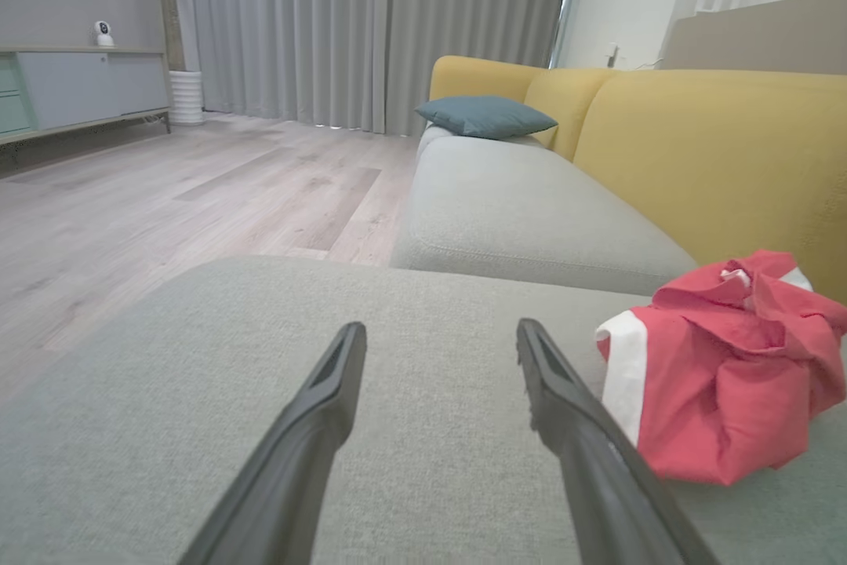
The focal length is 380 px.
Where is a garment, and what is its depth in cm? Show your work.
Location: (728, 377)
Endpoints: (678, 278), (791, 460)
Size in the image = √((791 − 678)² + (460 − 278)²) = 214 px
Physical size ≈ 12.7 cm
Depth = focal length × physical size ÷ size in the image = 380 × 12.7 ÷ 214 = 22.6 cm
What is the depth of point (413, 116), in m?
3.476
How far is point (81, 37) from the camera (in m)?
2.099
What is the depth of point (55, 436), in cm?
22.2
